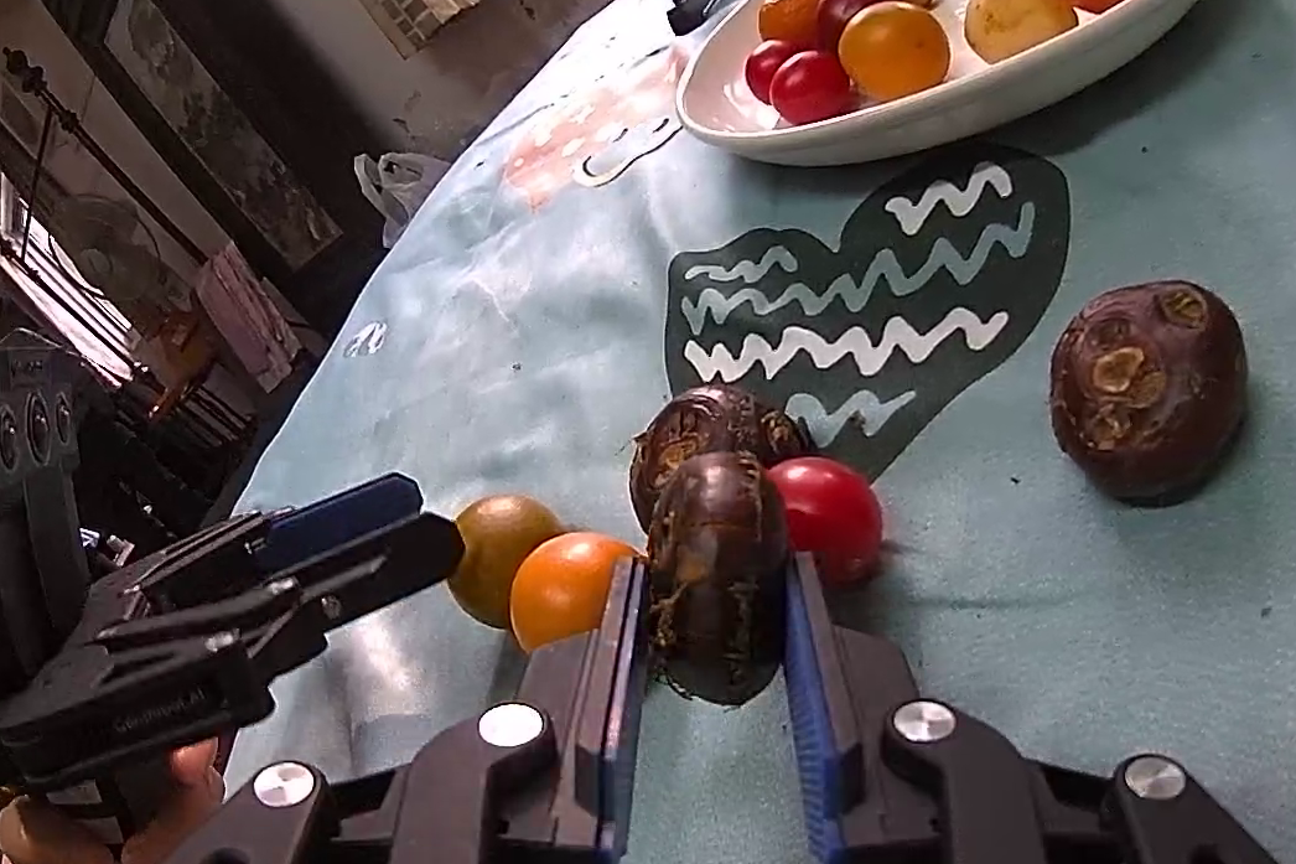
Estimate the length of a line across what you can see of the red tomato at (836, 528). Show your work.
Real span ≈ 2.8 cm
Edge pixels: (813, 457), (855, 582)
Span in the image = sqrt((855 - 813)^2 + (582 - 457)^2) = 132 px
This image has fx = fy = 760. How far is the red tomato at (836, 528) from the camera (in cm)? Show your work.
Distance from the camera = focal length * real span / span in the image = 760 * 2.8 / 132 = 16.1 cm
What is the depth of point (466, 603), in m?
0.202
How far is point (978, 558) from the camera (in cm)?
14.6
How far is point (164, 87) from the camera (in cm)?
138.5
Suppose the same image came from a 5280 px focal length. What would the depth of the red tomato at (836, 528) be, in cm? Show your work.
Distance from the camera = focal length * real span / span in the image = 5280 * 2.8 / 132 = 112.0 cm
